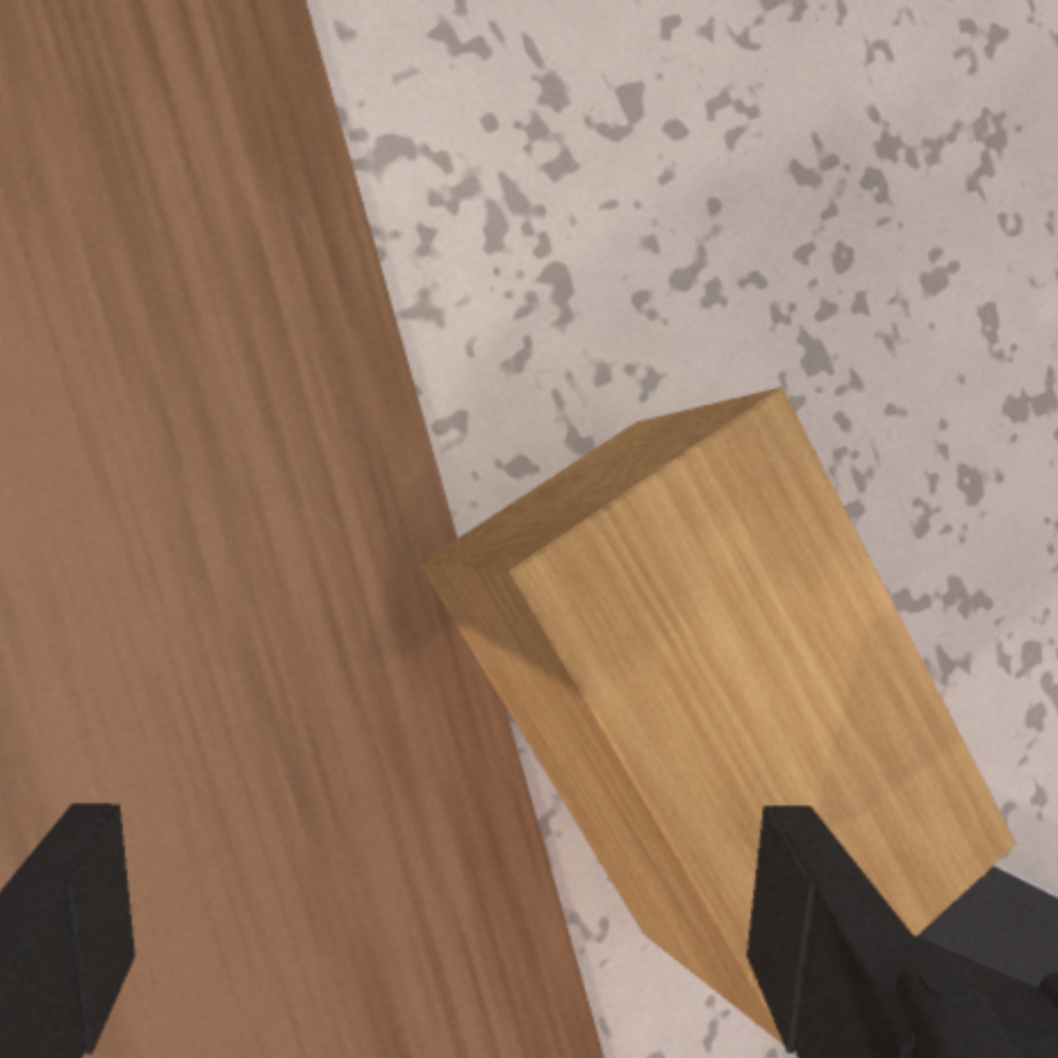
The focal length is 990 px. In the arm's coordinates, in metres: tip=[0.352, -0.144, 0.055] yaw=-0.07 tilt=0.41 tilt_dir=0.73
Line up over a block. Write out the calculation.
Block: at (717, 676)
Going straight down, the gripper lands at: (363, 791)
Gap right in the picture ~ 0.042 m
Gap up in the picture ~ 0.025 m
Picture right, in the arm's axes = (cos(yaw), sin(yaw)) = (cos(-0.07), sin(-0.07)) = (0.998, -0.070)
Picture up, in the arm's axes = (-sin(yaw), cos(yaw)) = (0.070, 0.998)
Move = gap right * picture right + gap up * picture up = 0.042 * (0.998, -0.070) + 0.025 * (0.070, 0.998) = (0.044, 0.022) m
New position = tip + move = (0.352, -0.144) + (0.044, 0.022) = (0.396, -0.122) m
Distance to move = sqrt(0.044**2 + 0.022**2) = 0.049 m
Lined up before the move (within 0.02 m)? 0.049 >= 0.02, so no
